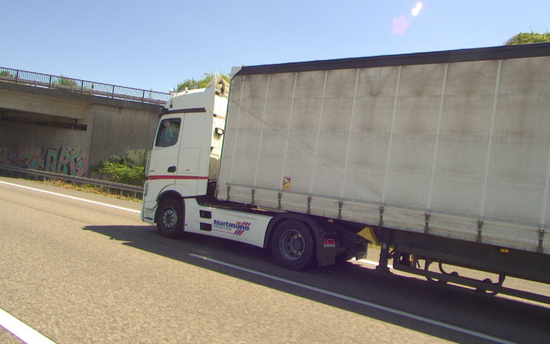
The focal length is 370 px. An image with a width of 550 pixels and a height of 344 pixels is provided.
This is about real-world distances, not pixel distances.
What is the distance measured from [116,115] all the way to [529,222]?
1195 inches

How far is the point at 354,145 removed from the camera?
22.0 ft

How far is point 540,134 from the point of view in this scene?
5030 millimetres

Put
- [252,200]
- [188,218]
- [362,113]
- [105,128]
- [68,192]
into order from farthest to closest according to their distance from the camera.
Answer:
[105,128] > [68,192] > [188,218] > [252,200] > [362,113]

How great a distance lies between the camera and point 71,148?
31.8 metres

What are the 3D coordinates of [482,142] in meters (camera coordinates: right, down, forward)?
(3.20, -0.44, 5.46)

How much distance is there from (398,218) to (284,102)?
10.9 feet

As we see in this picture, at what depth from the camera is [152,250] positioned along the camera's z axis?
25.3 feet

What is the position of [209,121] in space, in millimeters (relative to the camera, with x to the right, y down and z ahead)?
(-1547, -1139, 9014)

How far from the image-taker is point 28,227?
8753 millimetres

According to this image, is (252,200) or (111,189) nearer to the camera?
(252,200)

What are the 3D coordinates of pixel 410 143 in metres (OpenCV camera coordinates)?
(2.29, -0.47, 6.10)

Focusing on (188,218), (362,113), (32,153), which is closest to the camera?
(362,113)

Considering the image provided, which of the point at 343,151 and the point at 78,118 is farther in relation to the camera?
the point at 78,118

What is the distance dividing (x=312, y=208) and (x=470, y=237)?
2.83m

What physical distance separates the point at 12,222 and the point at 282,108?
6.93 meters

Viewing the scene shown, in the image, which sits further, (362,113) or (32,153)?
(32,153)

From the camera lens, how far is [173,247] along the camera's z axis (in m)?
8.34

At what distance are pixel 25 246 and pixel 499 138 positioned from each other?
8056mm

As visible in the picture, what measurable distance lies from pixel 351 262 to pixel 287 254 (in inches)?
56.3

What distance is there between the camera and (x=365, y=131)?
21.6 feet

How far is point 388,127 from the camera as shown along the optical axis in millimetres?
6378

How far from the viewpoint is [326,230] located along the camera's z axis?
6.83 meters
